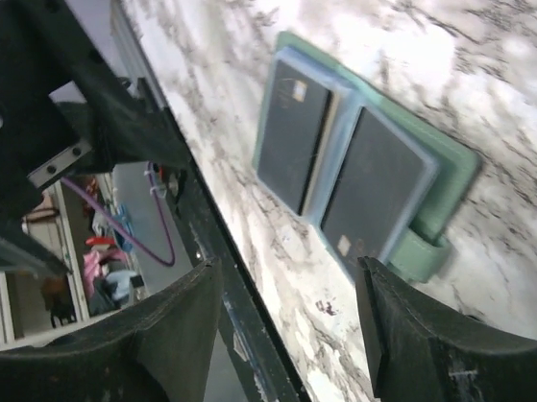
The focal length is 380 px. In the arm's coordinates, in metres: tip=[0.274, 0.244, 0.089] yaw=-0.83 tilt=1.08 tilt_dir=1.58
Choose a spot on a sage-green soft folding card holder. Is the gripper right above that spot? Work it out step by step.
Sage-green soft folding card holder: pixel (421, 250)
Where the gripper would land: (392, 237)
Gap right in the picture ≈ 0.014 m
Gap up in the picture ≈ -0.004 m
Picture right, in the arm's axes = (cos(yaw), sin(yaw)) = (cos(-0.83), sin(-0.83)) = (0.675, -0.738)
Picture up, in the arm's axes = (-sin(yaw), cos(yaw)) = (0.738, 0.675)
Move = gap right · picture right + gap up · picture up = 0.014 · (0.675, -0.738) + (-0.004) · (0.738, 0.675) = (0.006, -0.013) m
Goal = tip + move = (0.274, 0.244) + (0.006, -0.013) = (0.280, 0.231) m
Distance to move = √(0.006² + (-0.013)²) = 0.014 m
Lined up (within 0.02 m)? 0.014 < 0.02, so yes
